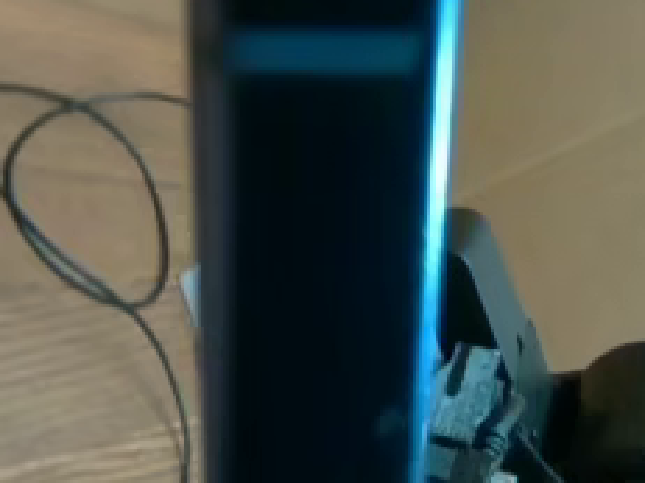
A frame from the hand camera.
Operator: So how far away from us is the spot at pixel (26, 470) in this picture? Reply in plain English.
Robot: Somewhere near 54.2 cm.
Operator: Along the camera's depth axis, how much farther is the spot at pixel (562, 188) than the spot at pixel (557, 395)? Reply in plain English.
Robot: 70.2 cm more distance.
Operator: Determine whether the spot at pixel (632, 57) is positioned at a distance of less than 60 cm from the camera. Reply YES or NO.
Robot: NO
